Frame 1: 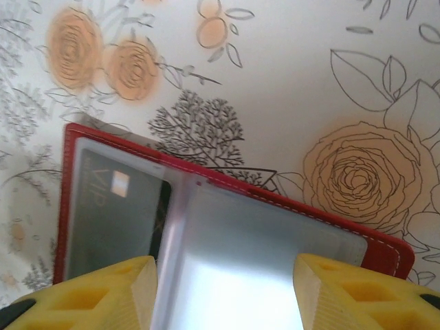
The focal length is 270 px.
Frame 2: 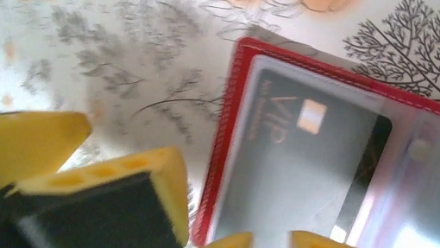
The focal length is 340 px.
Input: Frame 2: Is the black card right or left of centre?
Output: Right.
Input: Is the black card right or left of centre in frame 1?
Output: Left.
